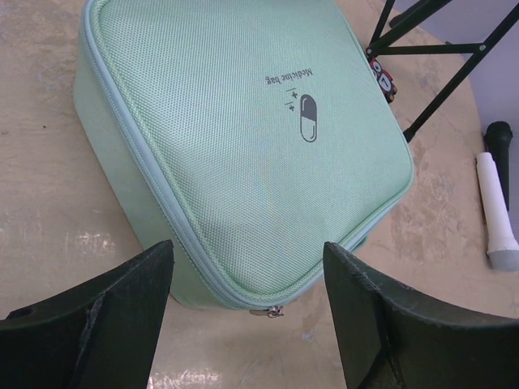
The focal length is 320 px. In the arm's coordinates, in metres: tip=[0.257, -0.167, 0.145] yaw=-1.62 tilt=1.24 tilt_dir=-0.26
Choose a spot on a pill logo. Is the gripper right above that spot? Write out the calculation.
Pill logo: at (309, 107)
Spot straight below the gripper: (208, 261)
Error right in the image ~ 0.072 m
Error up in the image ~ 0.125 m
Image right, in the arm's axes = (cos(yaw), sin(yaw)) = (cos(-1.62), sin(-1.62)) = (-0.049, -0.999)
Image up, in the arm's axes = (-sin(yaw), cos(yaw)) = (0.999, -0.049)
Move = error right * image right + error up * image up = 0.072 * (-0.049, -0.999) + 0.125 * (0.999, -0.049) = (0.121, -0.078) m
New position = tip + move = (0.257, -0.167) + (0.121, -0.078) = (0.378, -0.245) m
Length of the move = sqrt(0.121**2 + (-0.078)**2) = 0.144 m
Lined up (within 0.02 m)? 0.144 >= 0.02, so no
